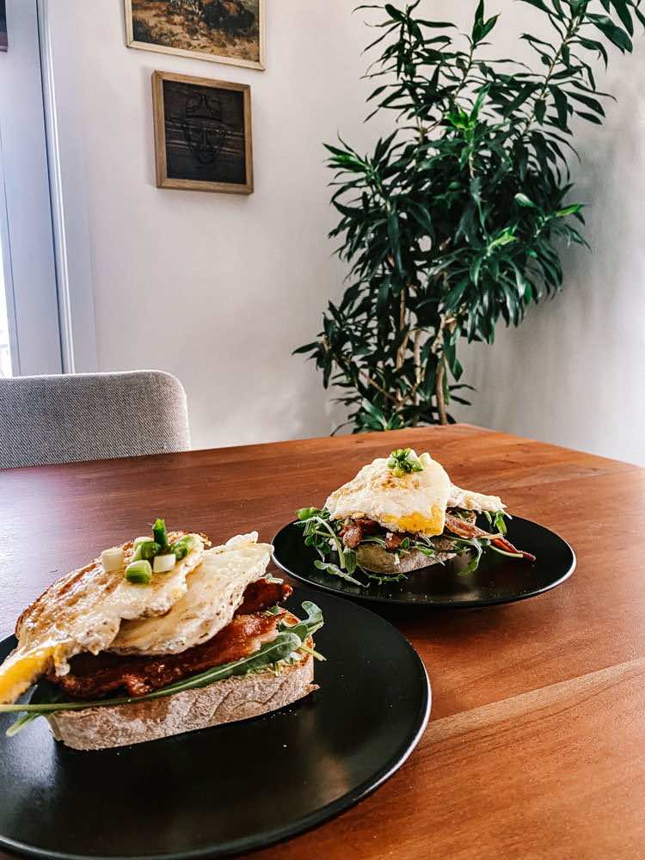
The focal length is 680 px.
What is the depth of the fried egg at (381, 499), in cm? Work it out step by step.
Edge pixels: (328, 497), (450, 496)
Physical size ≈ 12.7 cm
Size in pixels = sqrt((450 - 328)^2 + (497 - 496)^2) = 122 px
Distance = focal length * physical size / size in pixels = 680 * 12.7 / 122 = 70.8 cm
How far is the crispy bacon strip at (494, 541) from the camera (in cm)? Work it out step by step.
Edge pixels: (444, 521), (534, 557)
Physical size ≈ 10.3 cm
Size in pixels = sqrt((534 - 444)^2 + (557 - 521)^2) = 97 px
Distance = focal length * physical size / size in pixels = 680 * 10.3 / 97 = 72.2 cm
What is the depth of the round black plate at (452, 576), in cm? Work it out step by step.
Edge pixels: (274, 562), (576, 557)
Physical size ≈ 30.1 cm
Size in pixels = sqrt((576 - 274)^2 + (562 - 557)^2) = 302 px
Distance = focal length * physical size / size in pixels = 680 * 30.1 / 302 = 67.8 cm
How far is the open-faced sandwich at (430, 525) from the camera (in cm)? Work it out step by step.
Edge pixels: (303, 536), (504, 504)
Physical size ≈ 21.3 cm
Size in pixels = sqrt((504 - 303)^2 + (536 - 504)^2) = 204 px
Distance = focal length * physical size / size in pixels = 680 * 21.3 / 204 = 71.0 cm
